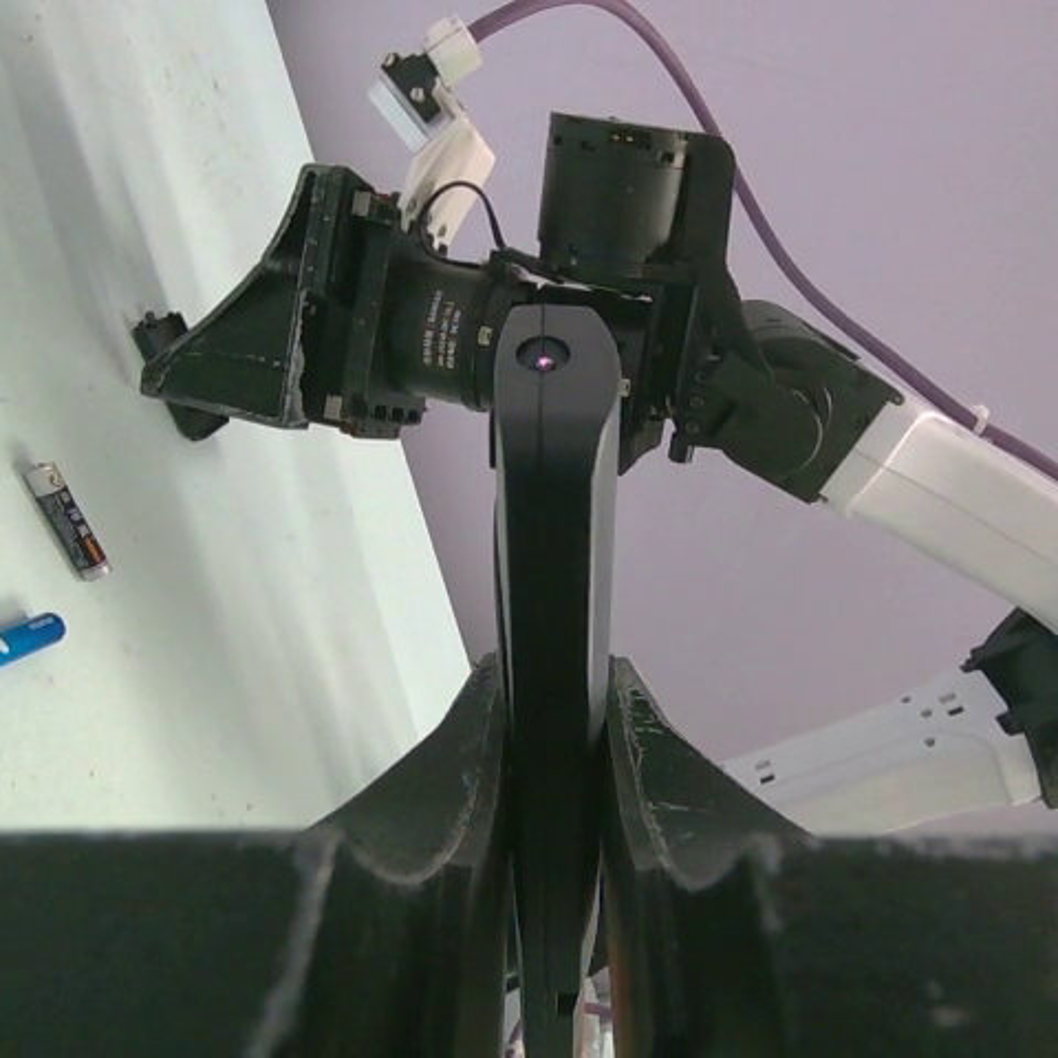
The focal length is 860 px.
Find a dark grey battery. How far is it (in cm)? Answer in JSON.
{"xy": [47, 486], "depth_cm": 29.0}
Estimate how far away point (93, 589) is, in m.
0.307
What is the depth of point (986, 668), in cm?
45.1
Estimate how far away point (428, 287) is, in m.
0.344
